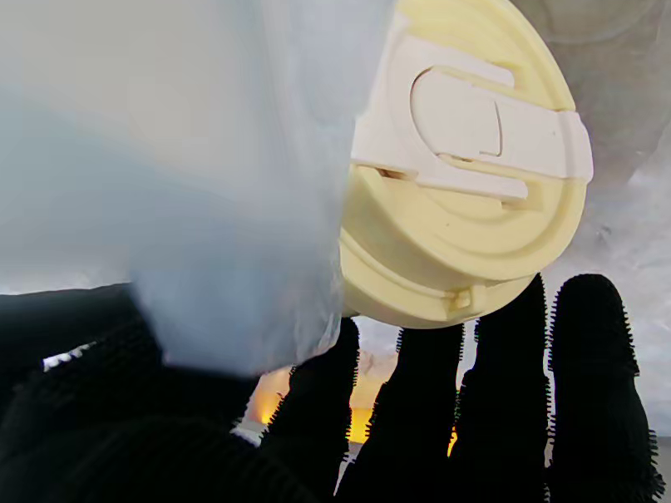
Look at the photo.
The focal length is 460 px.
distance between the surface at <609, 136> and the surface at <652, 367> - 22.9 centimetres
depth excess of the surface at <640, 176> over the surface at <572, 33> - 3.5 centimetres
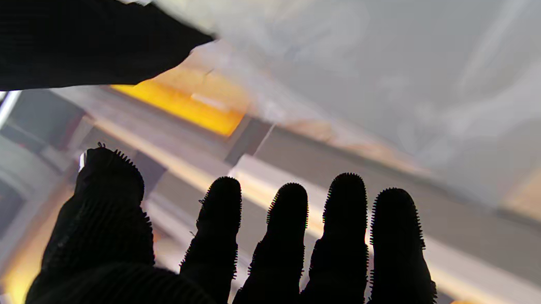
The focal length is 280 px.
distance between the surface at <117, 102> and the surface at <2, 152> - 47.0 centimetres
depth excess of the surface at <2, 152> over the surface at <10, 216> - 14.1 centimetres
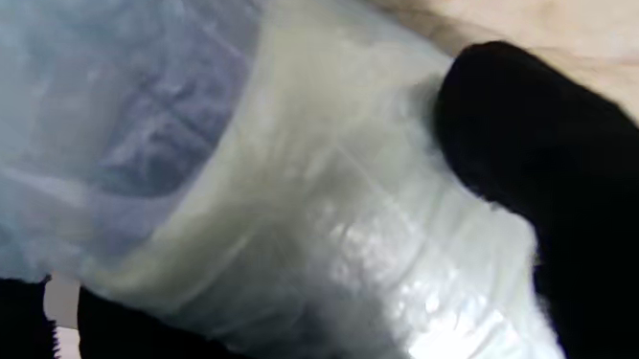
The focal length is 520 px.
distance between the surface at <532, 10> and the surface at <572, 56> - 2.2 centimetres
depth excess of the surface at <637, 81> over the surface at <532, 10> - 2.3 centimetres
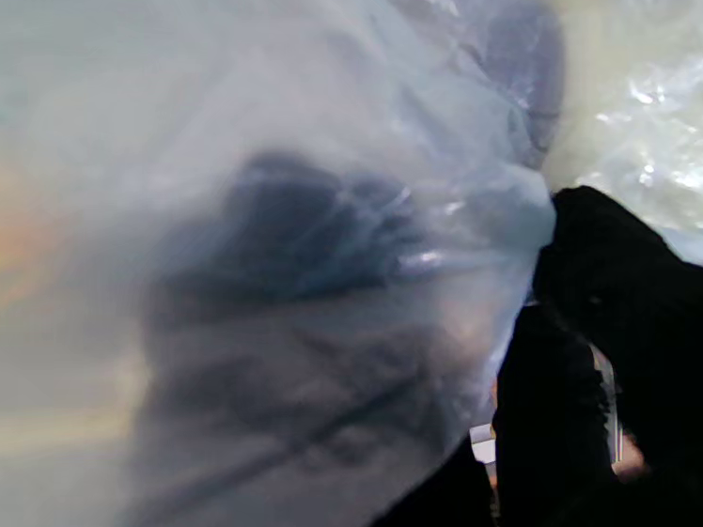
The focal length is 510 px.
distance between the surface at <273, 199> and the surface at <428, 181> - 2.8 centimetres
